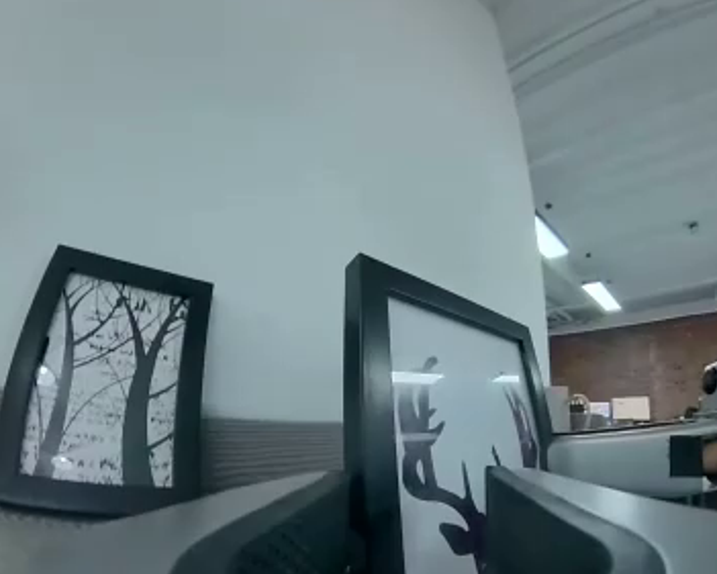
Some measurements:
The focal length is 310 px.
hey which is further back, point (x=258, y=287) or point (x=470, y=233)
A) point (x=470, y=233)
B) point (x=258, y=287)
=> A
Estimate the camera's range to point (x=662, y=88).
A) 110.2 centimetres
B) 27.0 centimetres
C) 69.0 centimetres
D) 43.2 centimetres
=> A
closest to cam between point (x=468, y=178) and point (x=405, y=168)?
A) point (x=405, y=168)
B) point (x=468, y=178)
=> A
